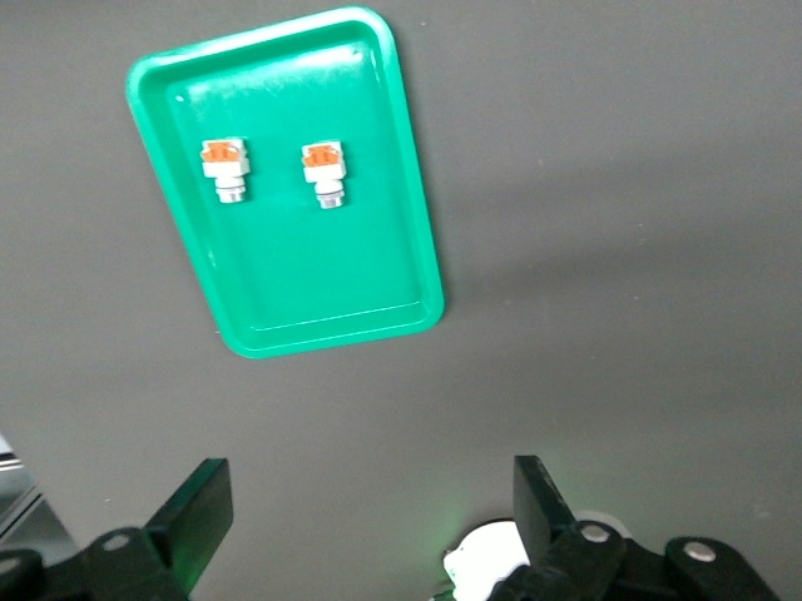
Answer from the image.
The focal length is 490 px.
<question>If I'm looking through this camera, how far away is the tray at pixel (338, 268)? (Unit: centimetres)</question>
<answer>55.8 cm</answer>
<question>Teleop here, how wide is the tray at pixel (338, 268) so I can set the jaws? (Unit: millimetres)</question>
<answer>263 mm</answer>
